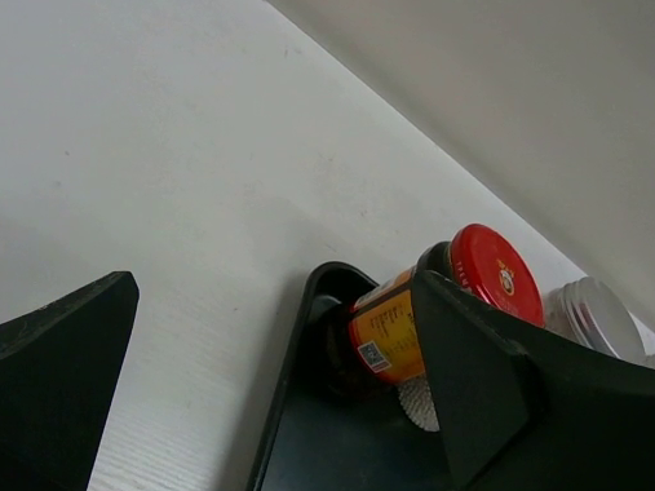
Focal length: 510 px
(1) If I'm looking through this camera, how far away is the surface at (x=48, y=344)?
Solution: It's about 9.5 cm away.
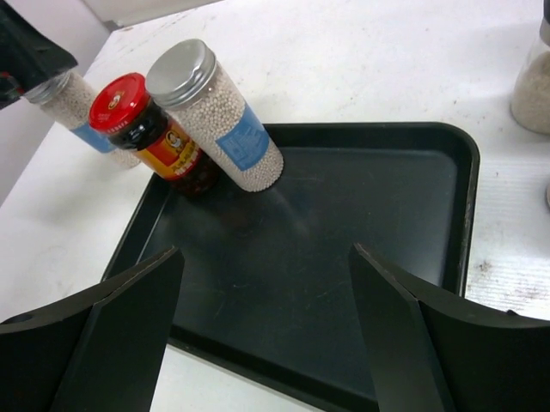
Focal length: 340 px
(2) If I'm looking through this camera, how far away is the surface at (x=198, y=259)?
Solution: It's about 35.3 cm away.
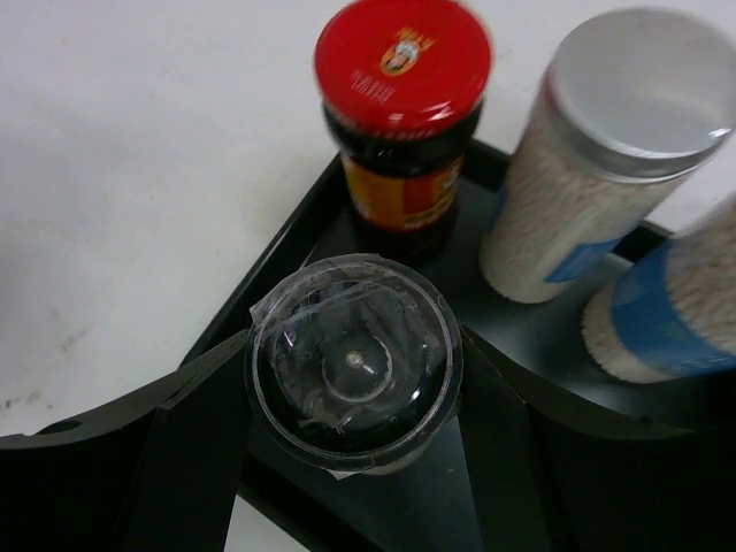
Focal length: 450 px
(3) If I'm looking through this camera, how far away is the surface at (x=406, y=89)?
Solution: It's about 15.8 cm away.
